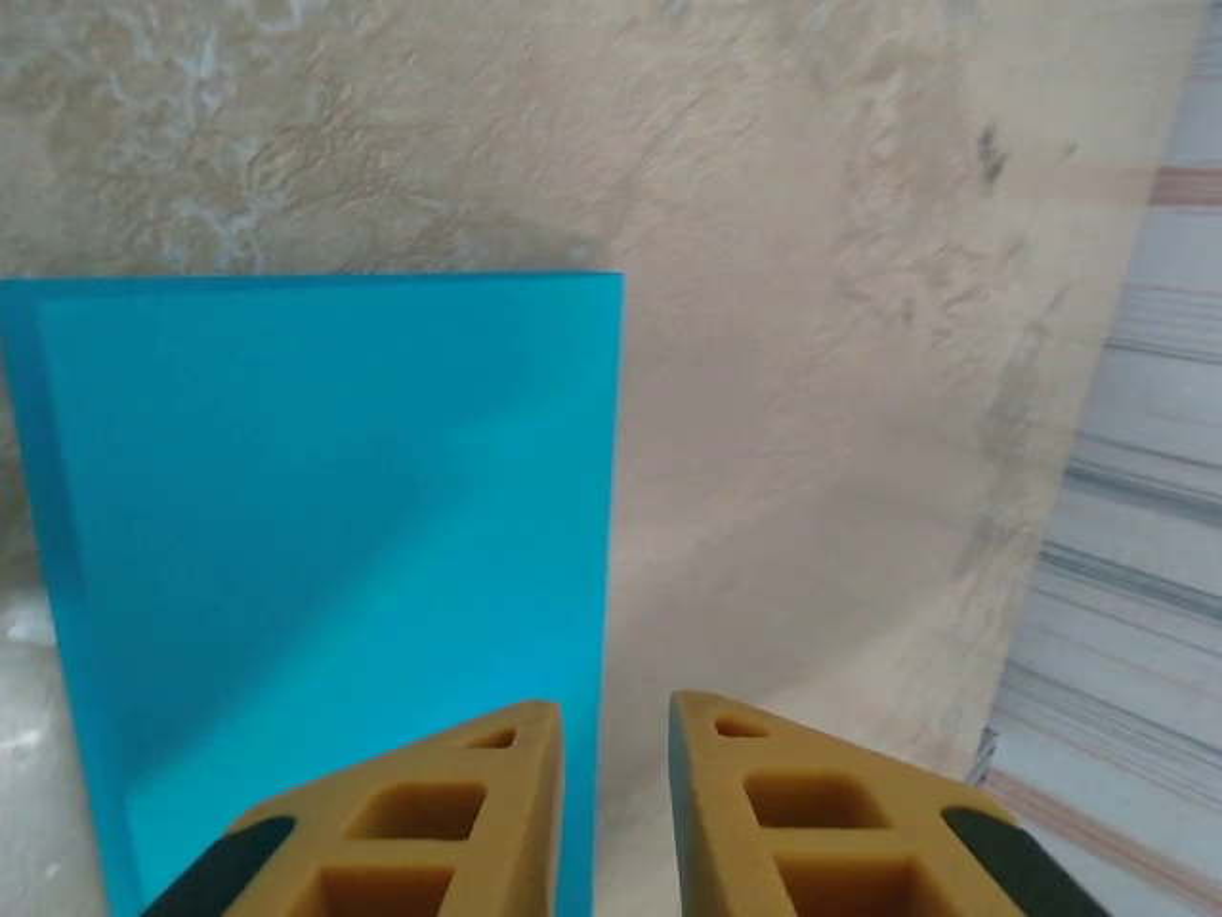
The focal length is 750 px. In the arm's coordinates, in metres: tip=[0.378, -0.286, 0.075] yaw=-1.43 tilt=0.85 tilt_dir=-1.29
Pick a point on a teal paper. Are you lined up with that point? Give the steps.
Teal paper: pixel (319, 495)
Spot straight below the gripper: (414, 604)
Gap right in the picture ≈ -0.014 m
Gap up in the picture ≈ 0.024 m
Picture right, in the arm's axes = (cos(yaw), sin(yaw)) = (cos(-1.43), sin(-1.43)) = (0.140, -0.990)
Picture up, in the arm's axes = (-sin(yaw), cos(yaw)) = (0.990, 0.140)
Move = gap right × picture right + gap up × picture up = -0.014 × (0.140, -0.990) + 0.024 × (0.990, 0.140) = (0.022, 0.017) m
Target = tip + move = (0.378, -0.286) + (0.022, 0.017) = (0.400, -0.269) m
Distance to move = √(0.022² + 0.017²) = 0.028 m
Lined up (within 0.02 m)? 0.028 ≥ 0.02, so no
